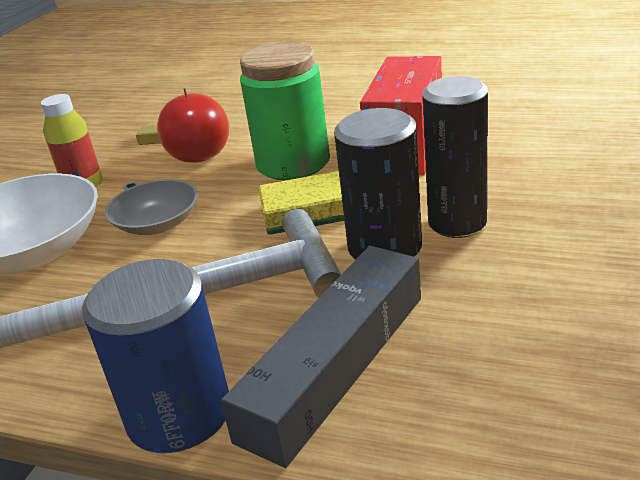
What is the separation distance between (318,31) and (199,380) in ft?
2.836

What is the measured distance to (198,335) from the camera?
0.453 meters

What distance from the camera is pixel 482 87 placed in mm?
595

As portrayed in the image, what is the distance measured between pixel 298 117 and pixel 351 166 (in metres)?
0.179

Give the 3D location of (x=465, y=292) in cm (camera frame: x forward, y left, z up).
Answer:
(59.1, -11.7, -4.2)

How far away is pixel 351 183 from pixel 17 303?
316mm

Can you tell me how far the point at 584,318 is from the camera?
549 mm

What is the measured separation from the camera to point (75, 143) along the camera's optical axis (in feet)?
2.599

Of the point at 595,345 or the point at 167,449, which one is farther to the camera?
the point at 595,345

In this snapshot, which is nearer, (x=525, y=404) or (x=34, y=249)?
(x=525, y=404)

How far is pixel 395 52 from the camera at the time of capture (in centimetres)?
108.2

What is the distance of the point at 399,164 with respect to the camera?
579 mm

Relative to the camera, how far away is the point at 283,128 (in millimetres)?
747

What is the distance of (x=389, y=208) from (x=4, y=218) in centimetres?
41.3

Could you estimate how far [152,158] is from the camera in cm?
87.3

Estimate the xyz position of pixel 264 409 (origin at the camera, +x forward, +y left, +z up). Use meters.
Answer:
(0.452, 0.034, -0.104)

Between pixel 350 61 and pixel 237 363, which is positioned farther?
pixel 350 61
